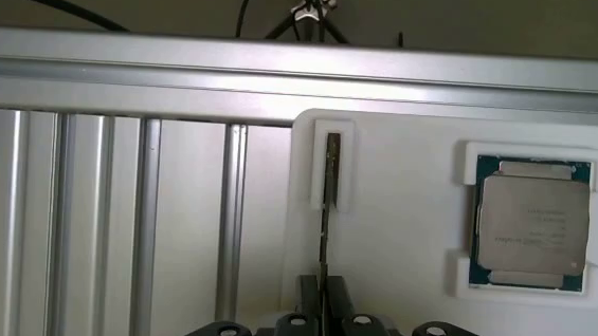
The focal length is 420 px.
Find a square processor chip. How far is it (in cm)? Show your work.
Position in the image: (531, 204)
Opposite edges: (526, 287), (535, 159)
Size in pixels = √((535 − 526)² + (287 − 159)²) = 128 px
Physical size ≈ 5.2 cm
Depth = focal length × physical size / size in pixels = 420 × 5.2 / 128 = 17.1 cm
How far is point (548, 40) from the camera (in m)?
1.023
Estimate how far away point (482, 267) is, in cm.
16.9
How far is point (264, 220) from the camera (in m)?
0.191
